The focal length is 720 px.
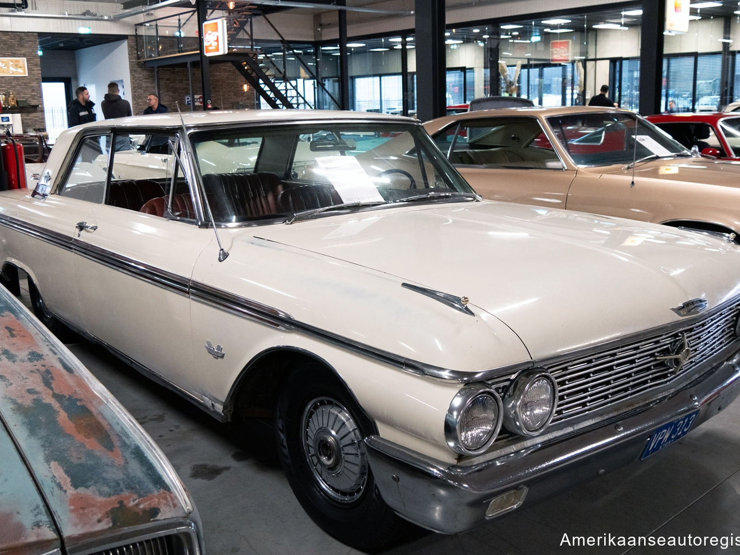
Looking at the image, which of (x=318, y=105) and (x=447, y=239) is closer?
(x=447, y=239)

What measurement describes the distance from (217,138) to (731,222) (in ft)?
10.8

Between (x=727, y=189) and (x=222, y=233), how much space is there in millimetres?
3458

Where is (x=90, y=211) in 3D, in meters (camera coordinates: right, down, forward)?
(-1.43, -0.34, 3.66)

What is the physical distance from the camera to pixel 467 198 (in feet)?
11.9

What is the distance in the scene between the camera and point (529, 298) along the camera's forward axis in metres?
2.14

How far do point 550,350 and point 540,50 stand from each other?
17.8 meters

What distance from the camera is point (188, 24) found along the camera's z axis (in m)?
22.0

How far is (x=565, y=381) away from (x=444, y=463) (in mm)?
471

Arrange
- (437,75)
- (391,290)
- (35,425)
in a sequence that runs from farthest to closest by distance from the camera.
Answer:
(437,75) > (391,290) > (35,425)

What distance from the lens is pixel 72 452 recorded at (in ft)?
4.53

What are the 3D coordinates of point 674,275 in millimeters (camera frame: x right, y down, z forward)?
(1054, -6, 2468)

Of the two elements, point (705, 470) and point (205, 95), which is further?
point (205, 95)

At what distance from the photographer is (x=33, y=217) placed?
4114mm

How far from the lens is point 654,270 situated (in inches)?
97.0

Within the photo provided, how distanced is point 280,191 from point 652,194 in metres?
2.81

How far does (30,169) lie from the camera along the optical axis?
11743 millimetres

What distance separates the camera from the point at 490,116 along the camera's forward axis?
597 centimetres

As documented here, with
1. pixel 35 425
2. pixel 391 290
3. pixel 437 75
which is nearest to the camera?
pixel 35 425

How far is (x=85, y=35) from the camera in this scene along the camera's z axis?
22992 mm

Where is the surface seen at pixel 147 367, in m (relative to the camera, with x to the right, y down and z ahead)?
(-1.01, 0.41, 3.24)

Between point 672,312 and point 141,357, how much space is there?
224cm

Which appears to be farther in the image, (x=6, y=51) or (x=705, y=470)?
(x=6, y=51)
